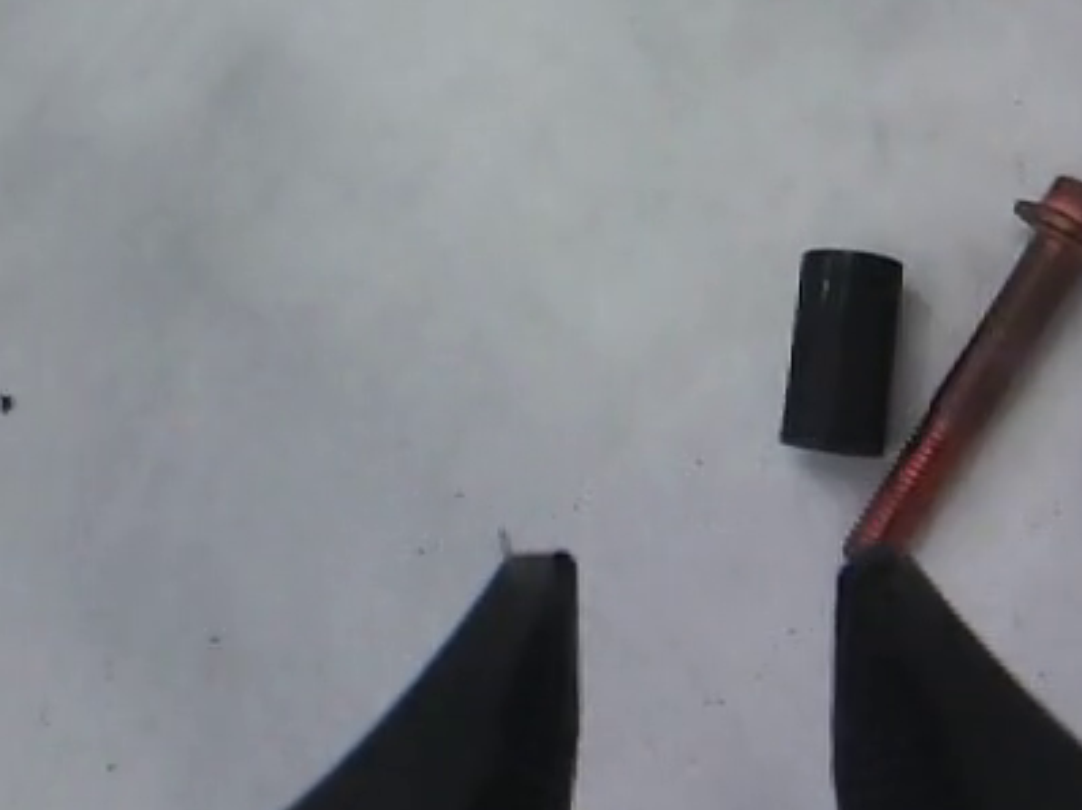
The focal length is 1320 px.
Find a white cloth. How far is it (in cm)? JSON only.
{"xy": [221, 55], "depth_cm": 27.5}
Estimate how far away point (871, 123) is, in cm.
24.4
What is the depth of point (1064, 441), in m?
0.226
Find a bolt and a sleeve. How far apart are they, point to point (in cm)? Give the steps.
Bolt: pixel (988, 362), depth: about 22.3 cm
Sleeve: pixel (844, 351), depth: about 22.4 cm
Difference across the image: about 2.4 cm
Depth difference = 22.4 - 22.3 = 0.1 cm
Straight-line distance = sqrt(difference across the image^2 + depth difference^2) = sqrt(2.4^2 + 0.1^2) = 2.4 cm
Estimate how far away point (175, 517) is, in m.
0.257
